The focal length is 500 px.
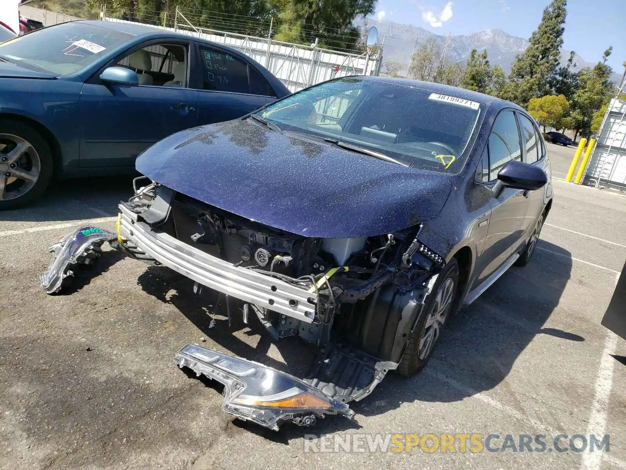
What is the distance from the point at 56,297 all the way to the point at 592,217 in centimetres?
980

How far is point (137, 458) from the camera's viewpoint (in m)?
2.09

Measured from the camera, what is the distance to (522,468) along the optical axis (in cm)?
252

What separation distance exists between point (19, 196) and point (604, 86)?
185 feet

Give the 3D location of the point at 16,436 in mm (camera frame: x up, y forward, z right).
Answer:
(-838, 2096, -1238)

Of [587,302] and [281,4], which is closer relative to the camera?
[587,302]

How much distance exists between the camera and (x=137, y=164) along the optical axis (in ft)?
10.0

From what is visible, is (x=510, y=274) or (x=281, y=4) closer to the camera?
(x=510, y=274)

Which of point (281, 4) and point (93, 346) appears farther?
point (281, 4)

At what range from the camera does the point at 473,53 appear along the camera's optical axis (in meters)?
49.7

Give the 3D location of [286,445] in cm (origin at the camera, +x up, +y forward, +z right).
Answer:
(-98, 233, -12)

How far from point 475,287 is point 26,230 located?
356cm

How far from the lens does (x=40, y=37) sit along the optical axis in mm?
5180

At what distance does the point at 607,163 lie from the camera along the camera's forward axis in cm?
1427

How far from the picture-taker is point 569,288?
17.9 ft

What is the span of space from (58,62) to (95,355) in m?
3.22

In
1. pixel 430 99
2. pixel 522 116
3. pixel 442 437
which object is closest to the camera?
pixel 442 437

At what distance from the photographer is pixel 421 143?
3352mm

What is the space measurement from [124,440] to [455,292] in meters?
2.13

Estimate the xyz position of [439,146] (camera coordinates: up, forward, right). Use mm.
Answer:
(580, 3301, 832)

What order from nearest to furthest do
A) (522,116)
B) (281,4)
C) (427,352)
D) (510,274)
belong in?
(427,352) → (522,116) → (510,274) → (281,4)

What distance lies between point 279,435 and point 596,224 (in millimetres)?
8880

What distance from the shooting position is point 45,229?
4.14 metres
